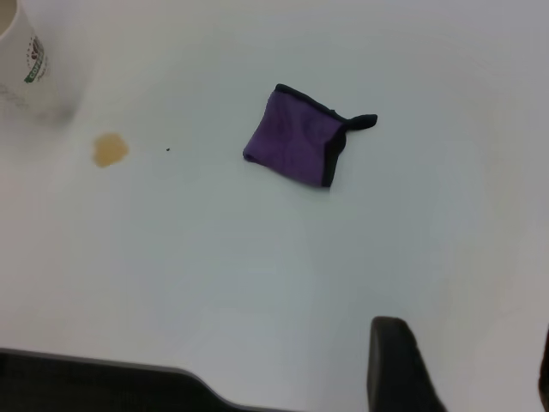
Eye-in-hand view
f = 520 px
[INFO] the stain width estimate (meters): 0.041
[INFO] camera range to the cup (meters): 0.522
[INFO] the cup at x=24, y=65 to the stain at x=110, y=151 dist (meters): 0.122
